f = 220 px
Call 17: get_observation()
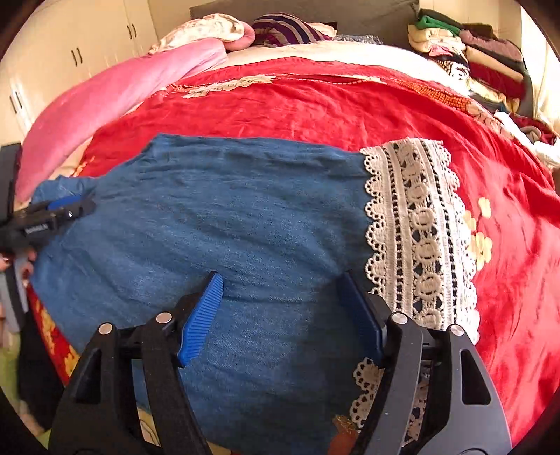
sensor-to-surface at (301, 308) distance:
0.101 meters
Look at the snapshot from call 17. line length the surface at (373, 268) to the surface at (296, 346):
0.055 meters
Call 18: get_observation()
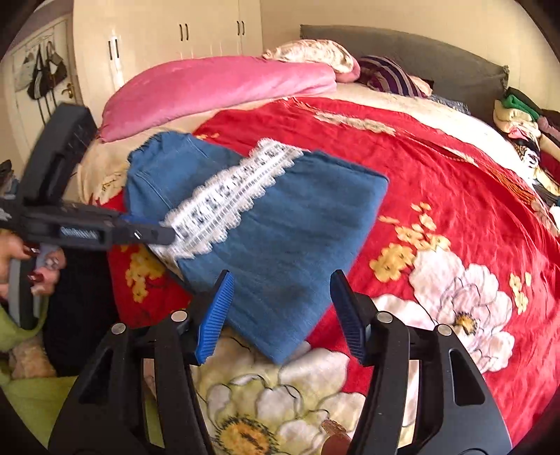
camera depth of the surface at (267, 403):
0.101 meters
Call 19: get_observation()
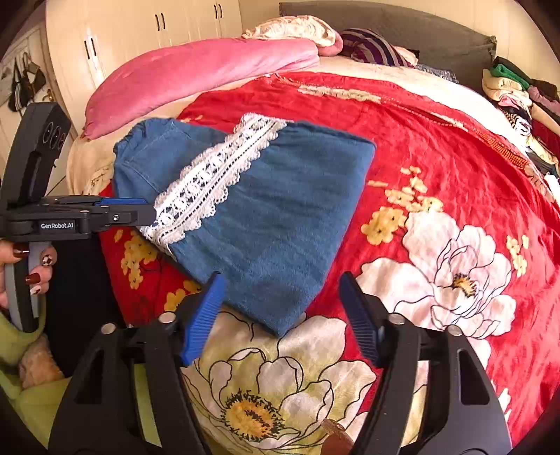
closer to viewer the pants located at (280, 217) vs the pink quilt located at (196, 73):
the pants
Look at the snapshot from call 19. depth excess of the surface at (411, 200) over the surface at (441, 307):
0.065 meters
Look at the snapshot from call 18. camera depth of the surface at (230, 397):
0.105 meters
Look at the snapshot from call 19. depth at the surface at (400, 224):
0.165 meters
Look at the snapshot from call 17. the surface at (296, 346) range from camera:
0.089 meters
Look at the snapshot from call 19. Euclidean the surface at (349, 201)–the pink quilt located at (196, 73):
0.731 meters
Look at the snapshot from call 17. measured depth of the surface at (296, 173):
0.152 meters
